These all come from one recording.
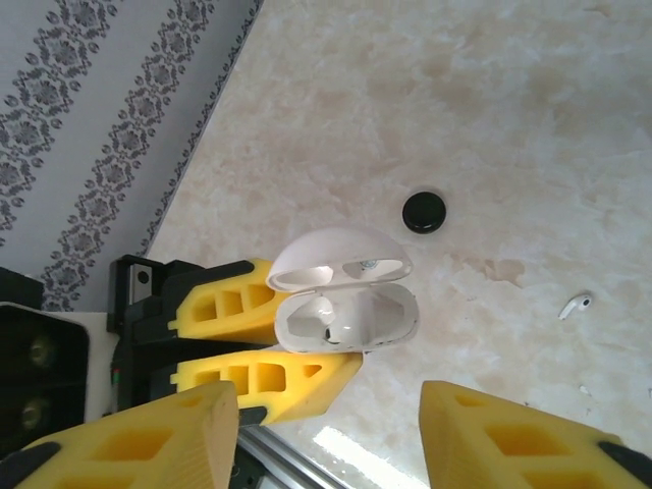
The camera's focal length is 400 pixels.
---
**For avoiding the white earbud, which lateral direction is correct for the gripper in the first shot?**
left

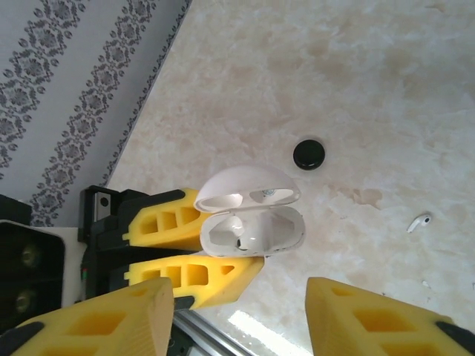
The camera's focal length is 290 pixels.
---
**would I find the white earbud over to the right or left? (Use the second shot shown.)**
right

